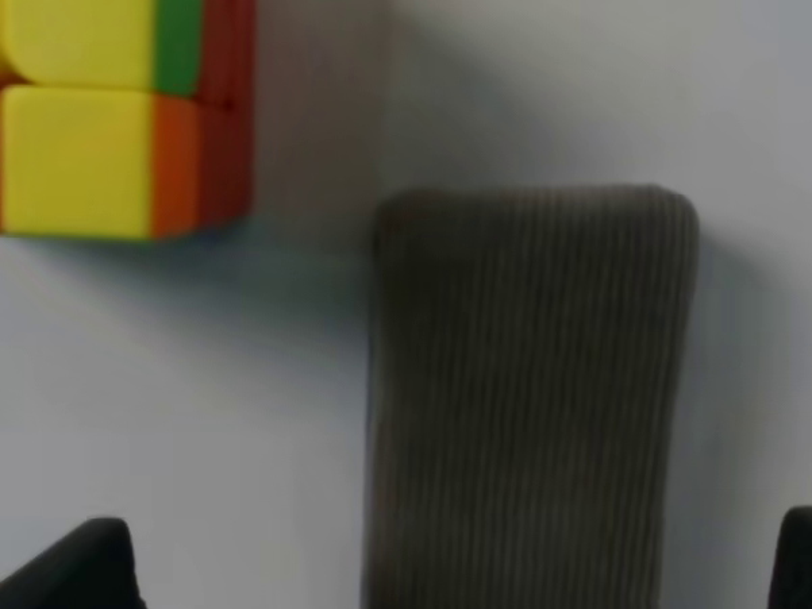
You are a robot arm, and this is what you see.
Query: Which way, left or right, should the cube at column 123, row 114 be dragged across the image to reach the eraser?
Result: right
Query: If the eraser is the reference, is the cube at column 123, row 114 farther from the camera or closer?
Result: closer
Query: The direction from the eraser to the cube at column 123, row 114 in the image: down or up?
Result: up
